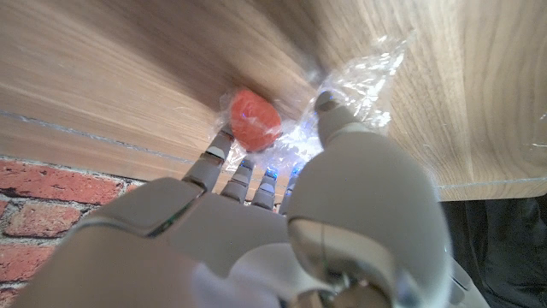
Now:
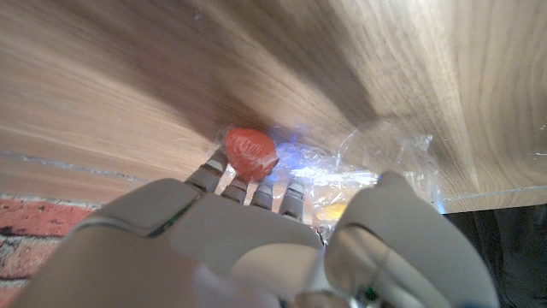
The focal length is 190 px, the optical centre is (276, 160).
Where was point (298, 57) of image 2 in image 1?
[303, 24]
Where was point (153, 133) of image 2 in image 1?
[153, 100]
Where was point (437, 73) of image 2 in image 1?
[443, 50]
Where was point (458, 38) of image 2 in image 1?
[468, 12]
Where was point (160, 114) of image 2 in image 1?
[160, 79]
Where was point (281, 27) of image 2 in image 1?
out of view
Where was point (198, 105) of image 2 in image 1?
[199, 71]
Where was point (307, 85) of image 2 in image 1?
[310, 56]
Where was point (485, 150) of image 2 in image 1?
[483, 137]
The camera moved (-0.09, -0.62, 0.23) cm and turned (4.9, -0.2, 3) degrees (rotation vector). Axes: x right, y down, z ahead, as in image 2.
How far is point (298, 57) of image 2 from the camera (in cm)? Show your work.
In image 1: (303, 24)
Lens distortion: small, but non-square pixels can throw off triangulation
Depth ≈ 9.4 cm
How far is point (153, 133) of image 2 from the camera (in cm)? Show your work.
In image 1: (153, 100)
Lens distortion: small
Without the rotation = (153, 100) rotated by (-4.9, 0.2, -3) degrees = (154, 124)
Parallax in y = 124 - 133 = -9 px, too small to triangulate
Depth ≈ 14.9 cm
